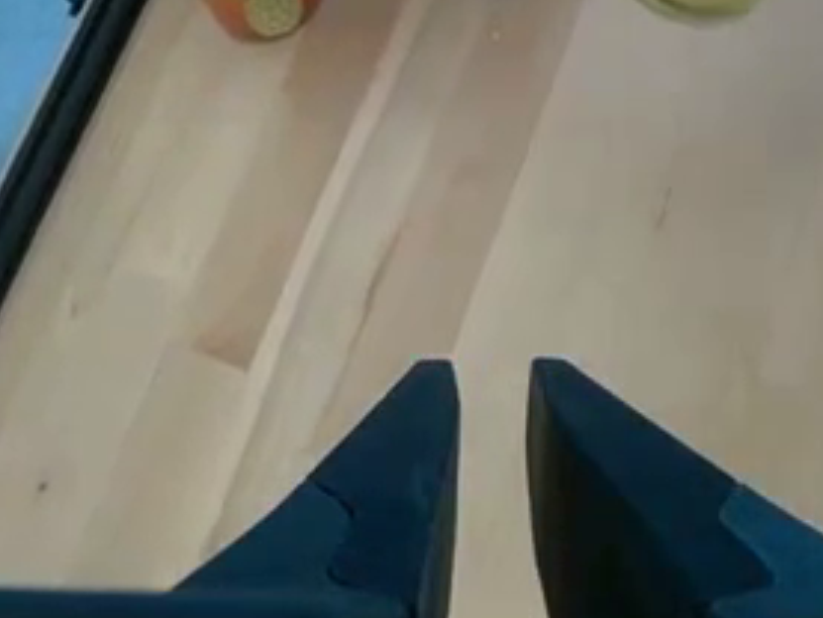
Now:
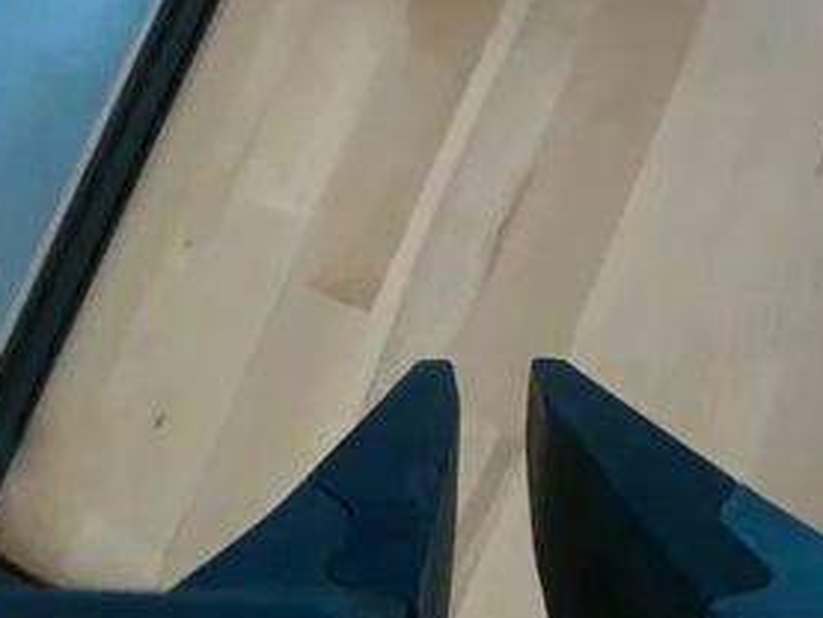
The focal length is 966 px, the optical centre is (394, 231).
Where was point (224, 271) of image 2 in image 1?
[109, 336]
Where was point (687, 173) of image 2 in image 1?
[541, 229]
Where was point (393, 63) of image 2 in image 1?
[270, 136]
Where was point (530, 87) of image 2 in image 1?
[396, 155]
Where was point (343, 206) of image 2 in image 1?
[223, 270]
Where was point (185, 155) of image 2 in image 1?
[73, 226]
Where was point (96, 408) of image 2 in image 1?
out of view
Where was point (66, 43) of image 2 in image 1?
out of view
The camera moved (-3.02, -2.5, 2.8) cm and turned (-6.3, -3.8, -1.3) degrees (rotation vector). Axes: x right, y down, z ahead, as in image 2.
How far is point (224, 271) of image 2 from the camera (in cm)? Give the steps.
Match in image 1: (109, 336)
Lens distortion: small
Without the rotation = (109, 336) rotated by (6.3, 3.8, 1.3) degrees = (178, 223)
Parallax in y = 223 - 271 = -48 px
Pixels from centre = 223 - 231 = -8 px
Depth = (focal length × move down - pixels from centre × move ahead) / parallax = (966 × (-2.5) - (-8) × 2.8) / (-48) = (-2415 - (-22.4)) / (-48) = -2392.6 / (-48) = 49.8 cm
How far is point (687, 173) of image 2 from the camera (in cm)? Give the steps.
Match in image 1: (541, 229)
Lens distortion: small
Without the rotation = (541, 229) rotated by (6.3, 3.8, 1.3) degrees = (610, 126)
Parallax in x = 610 - 687 = -77 px
Pixels from centre = 610 - 394 = 216 px
Depth = (focal length × move right - pixels from centre × move ahead) / parallax = (966 × (-3.02) - 216 × 2.8) / (-77) = (-2917.32 - 604.8) / (-77) = -3522.12 / (-77) = 45.7 cm
